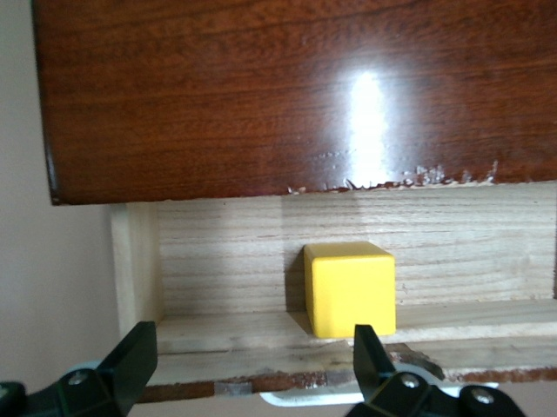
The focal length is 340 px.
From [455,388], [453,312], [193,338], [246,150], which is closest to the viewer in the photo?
[246,150]

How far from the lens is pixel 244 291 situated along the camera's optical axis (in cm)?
24.4

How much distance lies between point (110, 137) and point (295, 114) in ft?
0.276

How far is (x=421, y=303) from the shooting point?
0.251m

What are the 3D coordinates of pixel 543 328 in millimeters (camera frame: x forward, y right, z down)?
(217, 171, 78)

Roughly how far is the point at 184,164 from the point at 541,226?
0.858 feet

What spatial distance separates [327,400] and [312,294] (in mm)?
80

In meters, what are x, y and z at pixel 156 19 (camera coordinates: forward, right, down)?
(0.149, -0.055, -0.085)

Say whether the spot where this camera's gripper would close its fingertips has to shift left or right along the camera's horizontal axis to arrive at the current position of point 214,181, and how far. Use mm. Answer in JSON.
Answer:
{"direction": "left", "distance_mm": 19}

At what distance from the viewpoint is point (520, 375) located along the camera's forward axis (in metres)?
0.186

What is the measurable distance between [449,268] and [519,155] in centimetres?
11.7

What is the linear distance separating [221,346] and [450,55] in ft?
0.661

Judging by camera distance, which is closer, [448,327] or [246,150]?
[246,150]

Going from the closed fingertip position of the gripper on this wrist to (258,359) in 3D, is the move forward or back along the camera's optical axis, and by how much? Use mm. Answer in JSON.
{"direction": "forward", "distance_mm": 32}

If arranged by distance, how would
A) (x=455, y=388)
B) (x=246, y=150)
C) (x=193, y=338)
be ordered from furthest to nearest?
(x=193, y=338) → (x=455, y=388) → (x=246, y=150)

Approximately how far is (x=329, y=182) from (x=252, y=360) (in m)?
0.115

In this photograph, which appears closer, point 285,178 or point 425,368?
point 285,178

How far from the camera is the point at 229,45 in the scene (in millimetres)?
150

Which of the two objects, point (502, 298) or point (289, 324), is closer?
point (289, 324)

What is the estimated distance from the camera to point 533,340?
0.209m

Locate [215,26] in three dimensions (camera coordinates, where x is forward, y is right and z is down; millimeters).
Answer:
(149, -29, -82)

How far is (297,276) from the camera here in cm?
24.5

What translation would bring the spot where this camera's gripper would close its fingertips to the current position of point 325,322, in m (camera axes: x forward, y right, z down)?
(0.033, 0.037, 0.007)

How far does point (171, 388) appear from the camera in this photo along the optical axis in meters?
0.177

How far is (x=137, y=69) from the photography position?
150 millimetres

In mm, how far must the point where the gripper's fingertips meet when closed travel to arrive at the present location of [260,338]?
50

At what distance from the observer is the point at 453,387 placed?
0.184m
